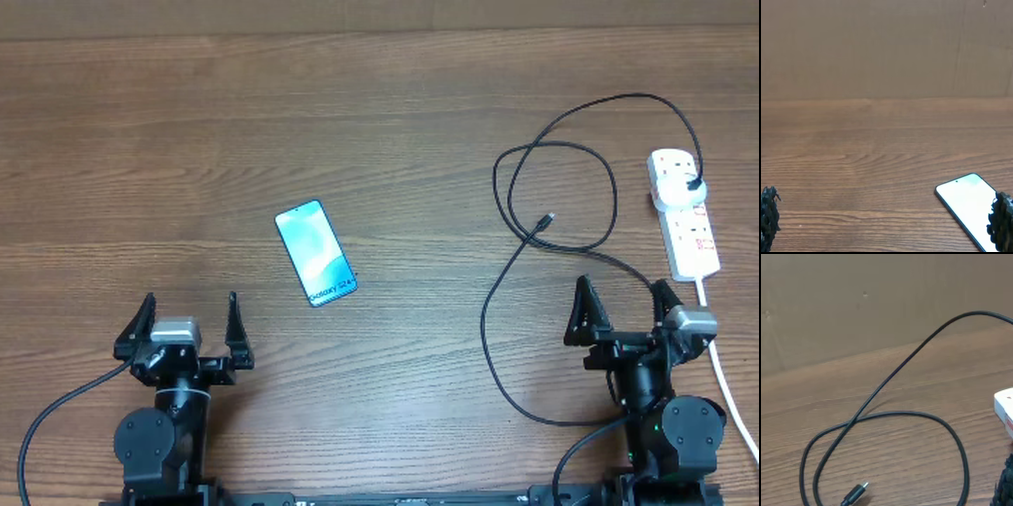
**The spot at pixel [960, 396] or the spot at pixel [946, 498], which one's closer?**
The spot at pixel [946, 498]

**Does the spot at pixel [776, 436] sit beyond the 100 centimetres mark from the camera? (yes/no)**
No

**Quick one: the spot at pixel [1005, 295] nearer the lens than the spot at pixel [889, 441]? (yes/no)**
No

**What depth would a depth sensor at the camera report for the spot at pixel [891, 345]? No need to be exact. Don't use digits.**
Sixty-four centimetres

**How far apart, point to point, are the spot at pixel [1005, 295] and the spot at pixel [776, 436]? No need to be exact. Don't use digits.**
Forty-eight centimetres

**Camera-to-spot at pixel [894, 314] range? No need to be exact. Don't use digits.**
Sixty-one centimetres

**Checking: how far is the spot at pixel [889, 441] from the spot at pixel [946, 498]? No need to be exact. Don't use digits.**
Ten centimetres

